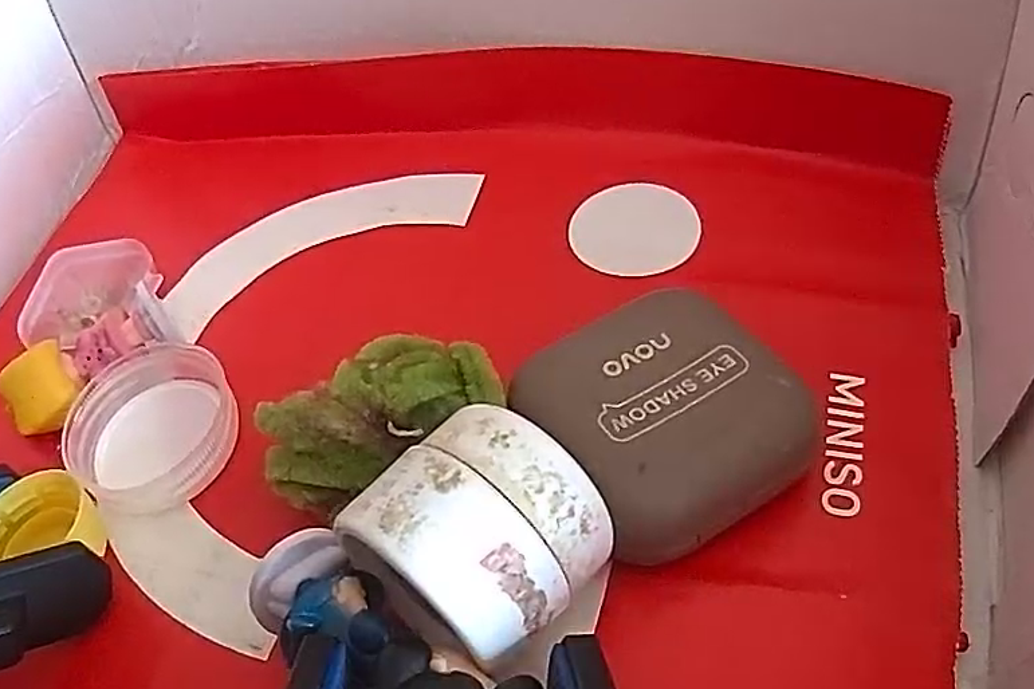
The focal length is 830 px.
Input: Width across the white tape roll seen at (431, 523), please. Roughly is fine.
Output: 2 cm
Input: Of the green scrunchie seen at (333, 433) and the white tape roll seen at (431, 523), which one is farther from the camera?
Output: the green scrunchie
